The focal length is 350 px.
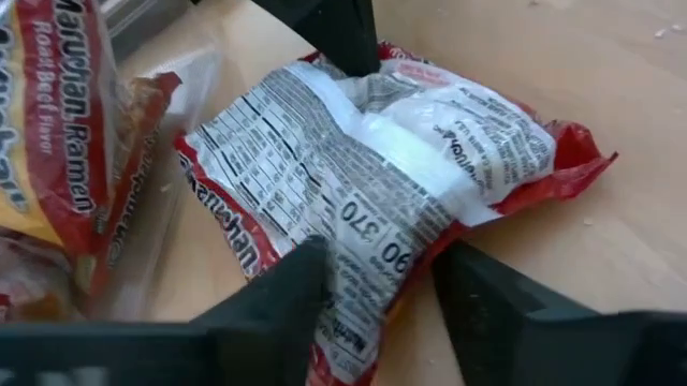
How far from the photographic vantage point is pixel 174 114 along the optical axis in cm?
24.4

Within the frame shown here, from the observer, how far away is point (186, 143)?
14.6 cm

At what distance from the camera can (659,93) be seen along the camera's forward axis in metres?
0.111

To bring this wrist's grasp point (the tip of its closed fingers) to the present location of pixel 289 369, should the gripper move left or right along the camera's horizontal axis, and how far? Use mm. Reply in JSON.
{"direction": "left", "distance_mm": 21}

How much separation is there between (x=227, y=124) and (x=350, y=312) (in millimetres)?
91

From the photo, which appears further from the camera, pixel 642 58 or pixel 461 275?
pixel 642 58

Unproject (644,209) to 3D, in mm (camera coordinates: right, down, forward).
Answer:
(86, 4, 98)

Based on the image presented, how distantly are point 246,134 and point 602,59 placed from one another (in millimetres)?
134

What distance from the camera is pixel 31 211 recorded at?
13.4cm

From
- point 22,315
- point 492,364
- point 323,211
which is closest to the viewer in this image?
point 492,364

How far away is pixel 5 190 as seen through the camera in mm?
131

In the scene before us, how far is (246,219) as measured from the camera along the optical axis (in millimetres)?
120

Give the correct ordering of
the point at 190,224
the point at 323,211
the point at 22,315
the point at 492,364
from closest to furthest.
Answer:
the point at 492,364 → the point at 323,211 → the point at 22,315 → the point at 190,224

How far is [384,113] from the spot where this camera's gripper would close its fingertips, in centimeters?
4.4

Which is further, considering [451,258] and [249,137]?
[249,137]

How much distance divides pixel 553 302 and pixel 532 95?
0.094 m

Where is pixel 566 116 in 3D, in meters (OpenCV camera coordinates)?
(0.078, -0.027, 0.120)

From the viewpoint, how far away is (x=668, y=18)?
12.1 cm

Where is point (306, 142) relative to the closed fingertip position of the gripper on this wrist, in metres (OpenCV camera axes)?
(-0.023, -0.036, 0.009)

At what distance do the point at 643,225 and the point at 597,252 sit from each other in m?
0.014

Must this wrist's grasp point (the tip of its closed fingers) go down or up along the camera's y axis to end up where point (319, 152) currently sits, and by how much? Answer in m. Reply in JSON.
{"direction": "up", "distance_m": 0.032}

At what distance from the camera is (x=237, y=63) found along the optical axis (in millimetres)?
240

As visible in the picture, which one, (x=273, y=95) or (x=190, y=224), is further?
(x=190, y=224)

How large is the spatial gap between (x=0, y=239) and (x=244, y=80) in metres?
0.147

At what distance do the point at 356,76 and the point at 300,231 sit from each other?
7.4cm

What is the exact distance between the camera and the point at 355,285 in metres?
0.091

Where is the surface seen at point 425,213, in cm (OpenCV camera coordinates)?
(2.1, 0.5, 8.7)
